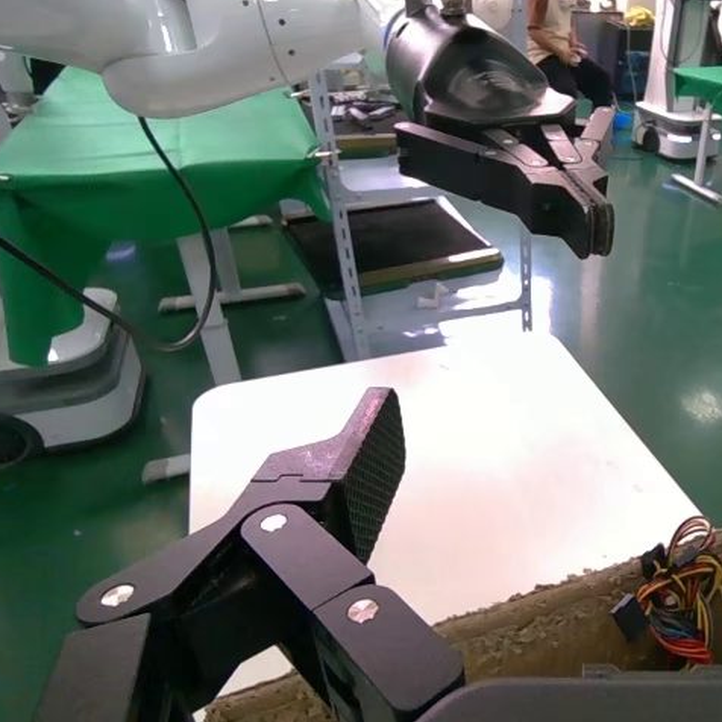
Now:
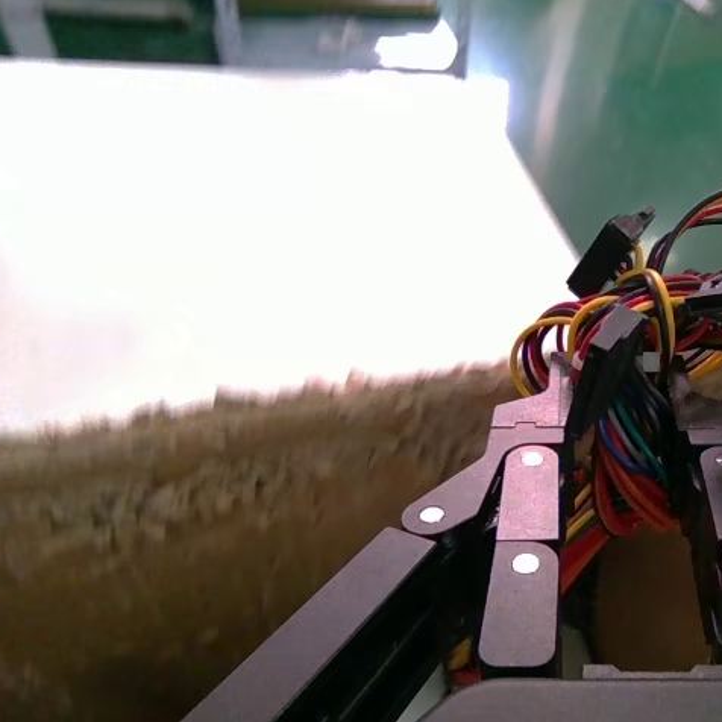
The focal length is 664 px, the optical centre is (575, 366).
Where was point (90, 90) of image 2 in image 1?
[299, 387]
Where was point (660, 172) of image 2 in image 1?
[706, 342]
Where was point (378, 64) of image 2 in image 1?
[463, 309]
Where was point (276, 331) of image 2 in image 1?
[459, 543]
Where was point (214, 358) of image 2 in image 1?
[423, 569]
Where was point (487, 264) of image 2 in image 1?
[592, 470]
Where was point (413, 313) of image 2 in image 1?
[548, 515]
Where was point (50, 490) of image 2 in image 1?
[479, 637]
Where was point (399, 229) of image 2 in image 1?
[525, 454]
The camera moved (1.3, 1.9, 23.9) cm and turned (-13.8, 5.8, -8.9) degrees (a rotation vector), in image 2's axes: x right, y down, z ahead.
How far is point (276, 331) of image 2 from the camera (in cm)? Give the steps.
Same point in image 1: (459, 543)
Lens distortion: small
Corrected for the turn = (459, 543) rotated by (13.8, -5.8, 8.9) degrees = (379, 357)
Parallax in x = 379 - 276 = 103 px
Pixels from centre = 379 - 575 = -196 px
Depth = (focal length × move right - pixels from centre × move ahead) / parallax = (664 × 1.3 - (-196) × 23.9) / 103 = (863.2 - (-4684.4)) / 103 = 5547.6 / 103 = 53.9 cm
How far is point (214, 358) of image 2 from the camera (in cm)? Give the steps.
Same point in image 1: (423, 569)
Lens distortion: small
Corrected for the turn = (423, 569) rotated by (13.8, -5.8, 8.9) degrees = (340, 377)
Parallax in x = 340 - 214 = 126 px
Pixels from centre = 340 - 575 = -235 px
Depth = (focal length × move right - pixels from centre × move ahead) / parallax = (664 × 1.3 - (-235) × 23.9) / 126 = (863.2 - (-5616.5)) / 126 = 6479.7 / 126 = 51.4 cm
